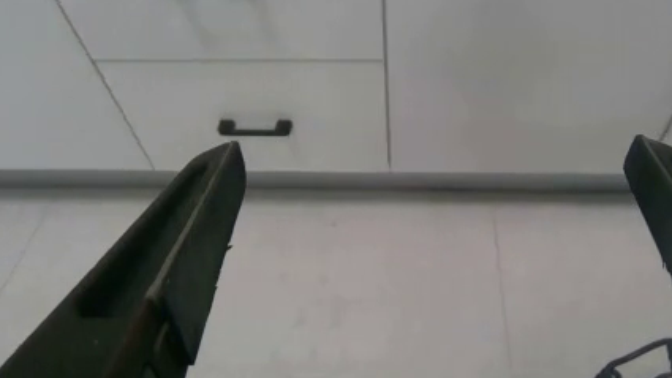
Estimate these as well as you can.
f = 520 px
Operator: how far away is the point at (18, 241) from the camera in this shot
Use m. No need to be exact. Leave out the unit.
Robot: 0.88
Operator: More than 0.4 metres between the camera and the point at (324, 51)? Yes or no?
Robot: Yes
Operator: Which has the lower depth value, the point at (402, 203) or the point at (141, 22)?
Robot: point at (141, 22)
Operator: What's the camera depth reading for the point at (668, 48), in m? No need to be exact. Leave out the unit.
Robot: 0.55
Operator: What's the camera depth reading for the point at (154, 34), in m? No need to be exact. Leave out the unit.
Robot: 0.61
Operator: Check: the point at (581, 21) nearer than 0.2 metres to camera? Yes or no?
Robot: No
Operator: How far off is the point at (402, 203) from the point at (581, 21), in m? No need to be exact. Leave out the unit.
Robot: 0.41
